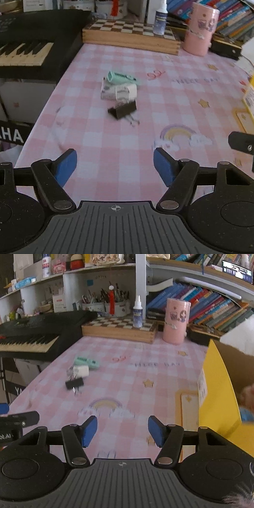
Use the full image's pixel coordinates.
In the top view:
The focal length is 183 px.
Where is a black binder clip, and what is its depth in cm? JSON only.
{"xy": [123, 109], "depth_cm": 28.1}
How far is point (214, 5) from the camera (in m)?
0.56
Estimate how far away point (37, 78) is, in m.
0.40
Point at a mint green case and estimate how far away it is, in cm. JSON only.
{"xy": [121, 76], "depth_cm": 32.2}
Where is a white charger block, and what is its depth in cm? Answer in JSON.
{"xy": [127, 91], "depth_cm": 29.5}
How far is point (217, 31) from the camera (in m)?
0.63
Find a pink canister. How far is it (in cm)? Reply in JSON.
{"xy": [200, 28], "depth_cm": 45.6}
